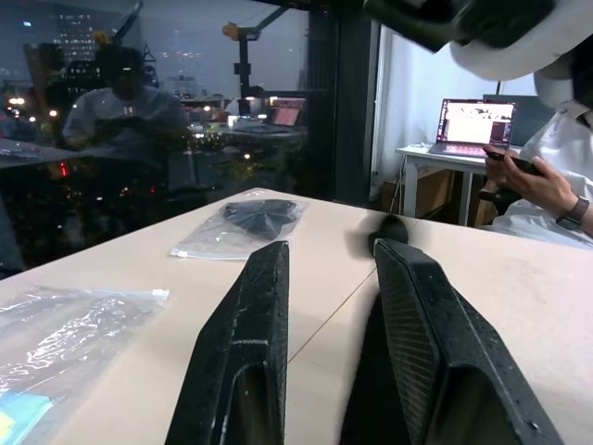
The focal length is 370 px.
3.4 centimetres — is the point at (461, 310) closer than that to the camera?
no

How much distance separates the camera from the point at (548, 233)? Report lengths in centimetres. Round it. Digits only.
86

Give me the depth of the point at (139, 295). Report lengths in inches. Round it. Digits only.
18

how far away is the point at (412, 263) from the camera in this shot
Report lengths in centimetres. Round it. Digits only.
8

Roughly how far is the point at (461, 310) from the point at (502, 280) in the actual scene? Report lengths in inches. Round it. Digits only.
19

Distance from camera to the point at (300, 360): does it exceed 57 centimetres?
no

